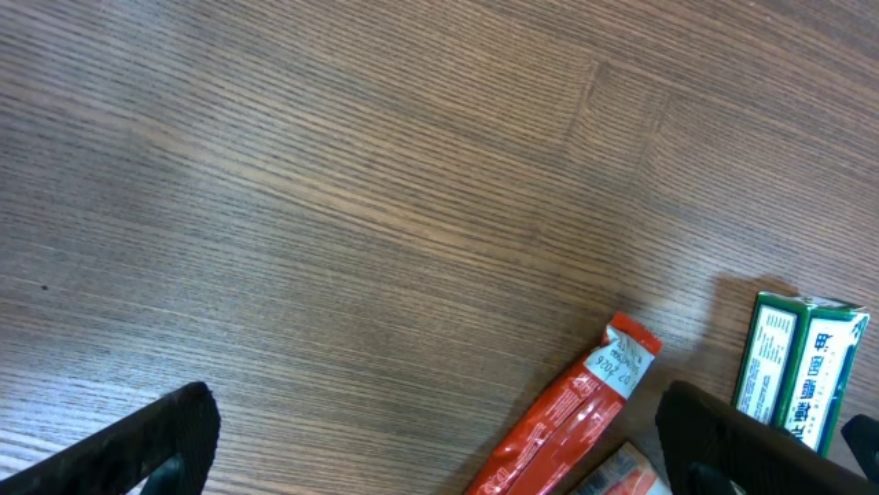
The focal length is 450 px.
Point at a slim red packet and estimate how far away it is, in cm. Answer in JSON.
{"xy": [551, 439], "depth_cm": 19.8}
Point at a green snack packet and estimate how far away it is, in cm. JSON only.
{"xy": [806, 329], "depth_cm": 19.3}
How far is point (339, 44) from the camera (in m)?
0.17
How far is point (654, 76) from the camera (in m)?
0.20
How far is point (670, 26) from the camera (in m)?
0.20
